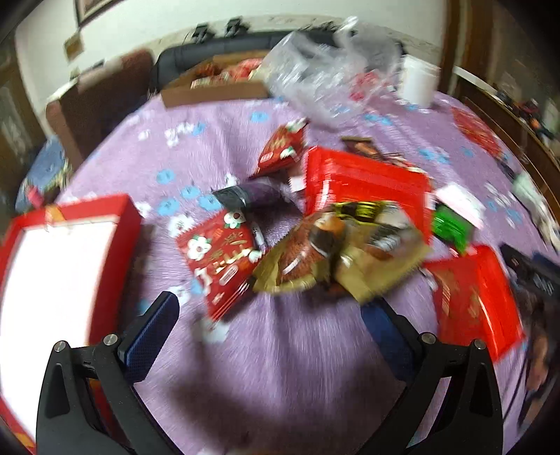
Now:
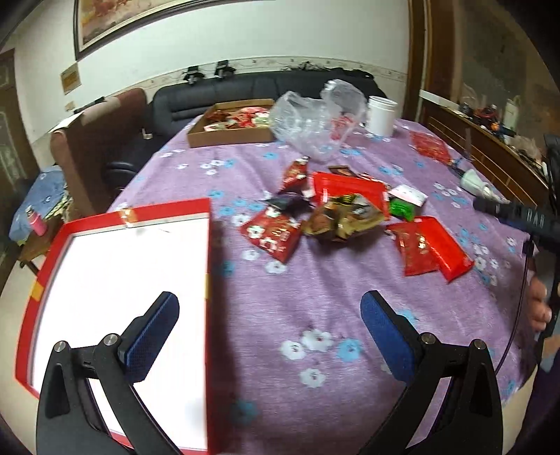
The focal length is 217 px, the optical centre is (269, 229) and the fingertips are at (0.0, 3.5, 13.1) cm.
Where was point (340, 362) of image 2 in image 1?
out of view
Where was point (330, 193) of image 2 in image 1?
[335, 192]
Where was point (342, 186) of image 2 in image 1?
[358, 177]
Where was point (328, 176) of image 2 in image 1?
[336, 156]
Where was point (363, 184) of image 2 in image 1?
[395, 176]
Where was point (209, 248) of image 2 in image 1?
[101, 282]
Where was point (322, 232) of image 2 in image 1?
[299, 286]
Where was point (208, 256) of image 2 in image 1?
[97, 296]
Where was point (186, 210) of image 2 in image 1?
[100, 209]
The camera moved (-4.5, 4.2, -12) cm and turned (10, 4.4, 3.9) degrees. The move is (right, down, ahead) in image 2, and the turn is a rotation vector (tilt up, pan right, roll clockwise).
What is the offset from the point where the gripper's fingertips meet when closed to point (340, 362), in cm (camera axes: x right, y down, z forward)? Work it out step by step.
Match in image 1: out of view, so can't triangulate
Estimated depth ≈ 14.4 cm
Right of the camera ≈ 5.7 cm
Down from the camera ≈ 10.7 cm
Offset = (right, down, depth) − fingertips = (5.7, 10.7, 14.4) − (0.0, 3.5, 13.1) = (5.7, 7.2, 1.3) cm
Would the fingertips close on that exact spot? no
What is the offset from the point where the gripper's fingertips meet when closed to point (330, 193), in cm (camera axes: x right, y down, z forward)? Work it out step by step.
Match in image 1: (335, 192)
Lens distortion: small
With the camera's turn undone = (335, 192) rotated by (-10, -4.4, -3.9) degrees = (315, 227)
Disparity in y = 227 − 193 = 34 px
Pixels from centre = 227 − 229 = -2 px
Depth = (focal length × move down − pixels from centre × move ahead) ÷ disparity = (217 × 4.2 − (-2) × (-12)) ÷ 34 = (911.4 − 24) ÷ 34 = 887.4 ÷ 34 = 26.1 cm
Right of the camera ≈ 7.7 cm
Down from the camera ≈ -4.5 cm
Offset = (right, down, depth) − fingertips = (7.7, -4.5, 26.1) − (0.0, 3.5, 13.1) = (7.7, -8.0, 13.0) cm
Would the fingertips close on that exact spot? no
